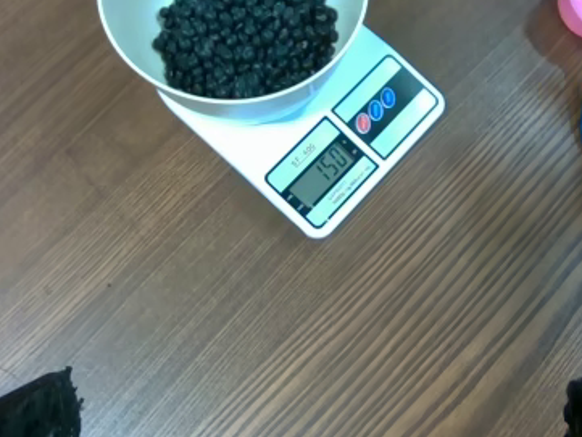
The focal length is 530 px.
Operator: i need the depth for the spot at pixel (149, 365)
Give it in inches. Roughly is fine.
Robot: 15 in.
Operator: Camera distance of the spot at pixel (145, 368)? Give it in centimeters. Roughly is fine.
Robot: 37 cm.
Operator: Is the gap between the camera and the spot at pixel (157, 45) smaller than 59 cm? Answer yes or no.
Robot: Yes.
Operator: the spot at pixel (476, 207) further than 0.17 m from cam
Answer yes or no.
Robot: Yes.
